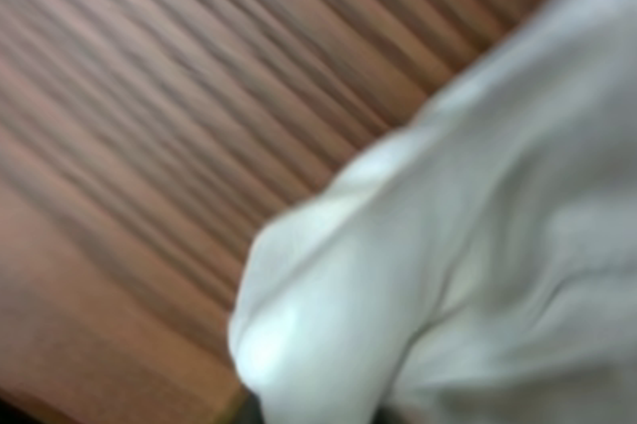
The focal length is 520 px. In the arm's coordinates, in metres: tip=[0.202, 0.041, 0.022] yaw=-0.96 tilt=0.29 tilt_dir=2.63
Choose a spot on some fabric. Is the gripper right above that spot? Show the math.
Fabric: pixel (541, 282)
Going straight down, the gripper lands at: (345, 290)
Gap right in the picture ≈ 0.041 m
Gap up in the picture ≈ 0.010 m
Picture right, in the arm's axes = (cos(yaw), sin(yaw)) = (cos(-0.96), sin(-0.96)) = (0.574, -0.819)
Picture up, in the arm's axes = (-sin(yaw), cos(yaw)) = (0.819, 0.574)
Move = gap right * picture right + gap up * picture up = 0.041 * (0.574, -0.819) + 0.010 * (0.819, 0.574) = (0.032, -0.028) m
New position = tip + move = (0.202, 0.041) + (0.032, -0.028) = (0.234, 0.013) m
Length of the move = sqrt(0.032^2 + (-0.028)^2) = 0.043 m
Lined up (within 0.02 m)? 0.043 >= 0.02, so no
